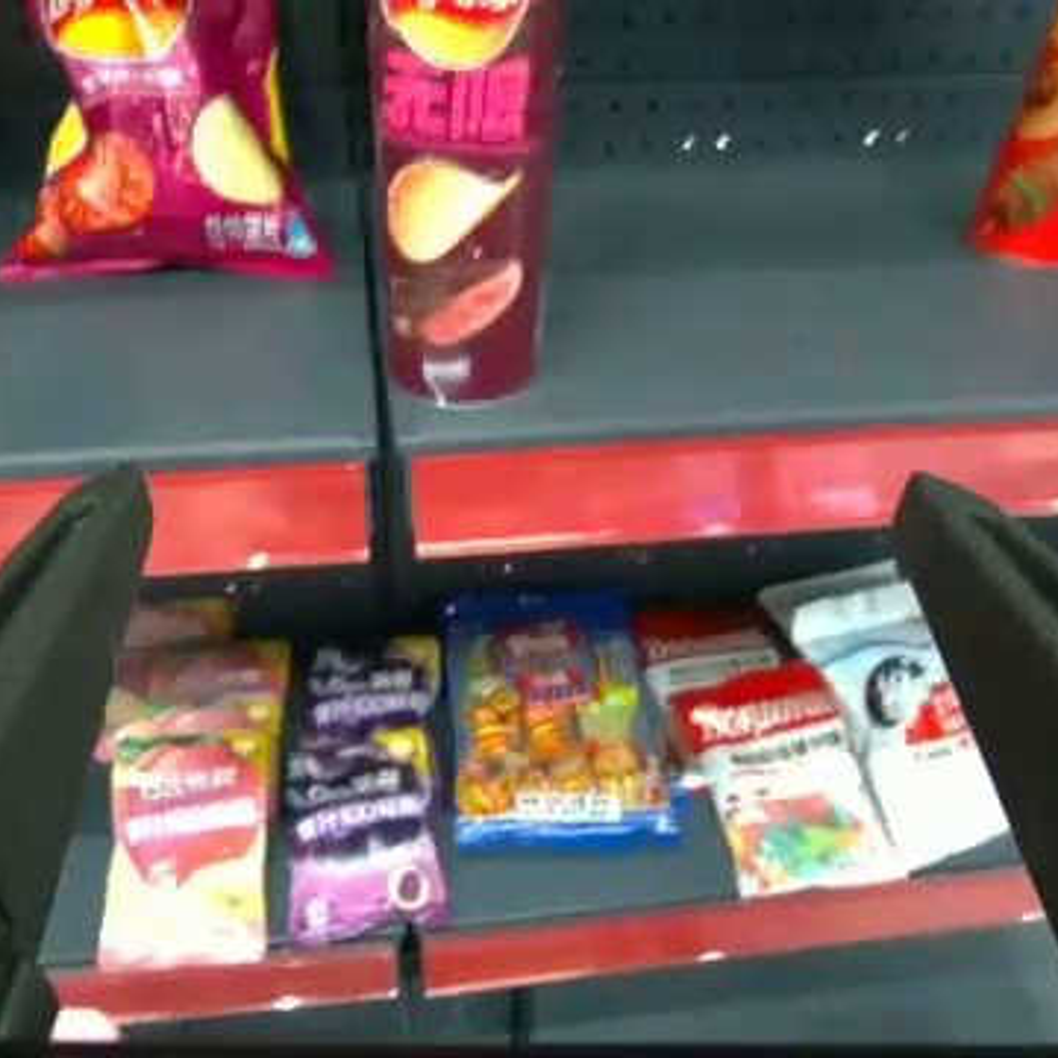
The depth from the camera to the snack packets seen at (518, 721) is 29.5in.
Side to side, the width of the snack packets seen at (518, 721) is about 6.3in.
